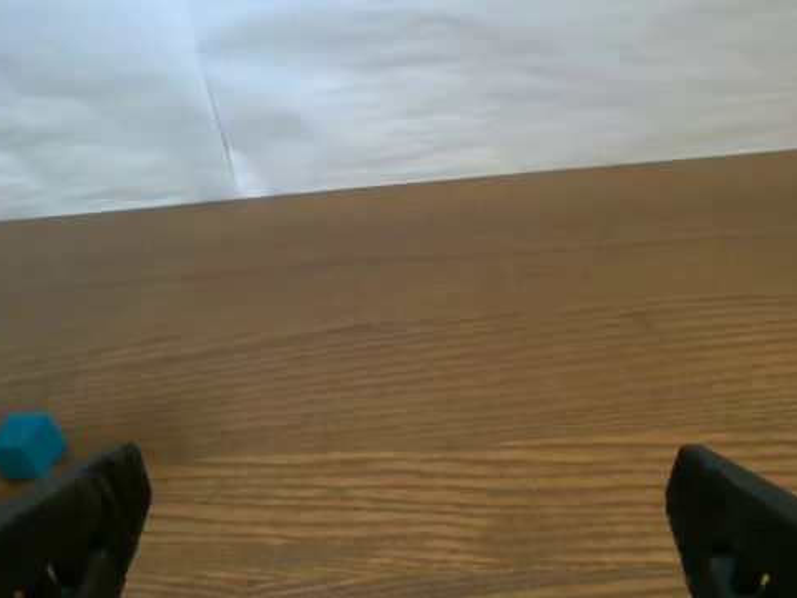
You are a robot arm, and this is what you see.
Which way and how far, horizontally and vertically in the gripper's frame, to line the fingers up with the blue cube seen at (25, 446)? Aligning the claw with the blue cube seen at (25, 446) in the gripper's own frame takes 22.3 centimetres left and 14.7 centimetres down.
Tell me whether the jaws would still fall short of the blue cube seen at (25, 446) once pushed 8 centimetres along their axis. yes
